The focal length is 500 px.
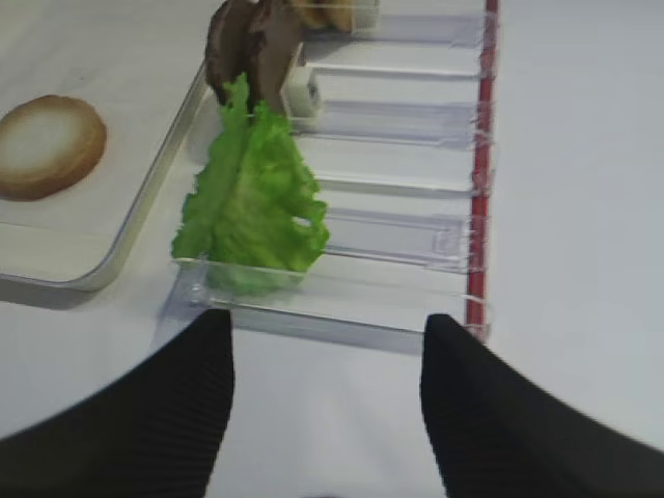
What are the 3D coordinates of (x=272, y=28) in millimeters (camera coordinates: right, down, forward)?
(-40, -130, 324)

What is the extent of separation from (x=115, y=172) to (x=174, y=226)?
0.242 feet

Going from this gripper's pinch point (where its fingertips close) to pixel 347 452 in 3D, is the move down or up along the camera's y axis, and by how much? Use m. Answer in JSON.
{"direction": "down", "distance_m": 0.088}

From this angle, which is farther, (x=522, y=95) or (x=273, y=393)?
(x=522, y=95)

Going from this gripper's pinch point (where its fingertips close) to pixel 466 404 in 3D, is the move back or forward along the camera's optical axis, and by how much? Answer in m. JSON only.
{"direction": "back", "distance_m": 0.033}

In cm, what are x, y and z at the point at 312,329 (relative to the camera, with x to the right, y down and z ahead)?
(-1.3, 5.7, 30.0)

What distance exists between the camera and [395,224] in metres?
0.332

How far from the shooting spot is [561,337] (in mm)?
279

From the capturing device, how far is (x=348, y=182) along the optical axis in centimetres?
35.6

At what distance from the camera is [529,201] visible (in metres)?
0.329

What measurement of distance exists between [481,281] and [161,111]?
285mm

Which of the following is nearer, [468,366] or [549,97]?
[468,366]

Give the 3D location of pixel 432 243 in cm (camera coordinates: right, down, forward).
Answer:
(6.2, 0.6, 32.1)

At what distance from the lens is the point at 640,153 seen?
339 millimetres

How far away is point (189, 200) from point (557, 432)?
0.711 feet

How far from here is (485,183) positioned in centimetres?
34.1

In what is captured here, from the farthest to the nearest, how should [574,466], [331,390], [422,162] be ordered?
[422,162]
[331,390]
[574,466]

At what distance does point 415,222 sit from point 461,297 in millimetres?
59

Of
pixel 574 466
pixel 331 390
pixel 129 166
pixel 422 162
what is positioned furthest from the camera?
pixel 129 166

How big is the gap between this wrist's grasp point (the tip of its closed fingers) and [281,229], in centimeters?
16.3

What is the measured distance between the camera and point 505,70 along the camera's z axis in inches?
15.63

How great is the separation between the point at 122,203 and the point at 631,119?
364mm

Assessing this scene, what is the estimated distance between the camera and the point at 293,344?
11.68 inches

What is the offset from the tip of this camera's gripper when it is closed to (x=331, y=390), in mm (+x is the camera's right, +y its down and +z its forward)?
(-1, 62, 157)

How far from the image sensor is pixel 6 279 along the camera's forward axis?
33.7cm

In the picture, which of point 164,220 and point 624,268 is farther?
point 164,220
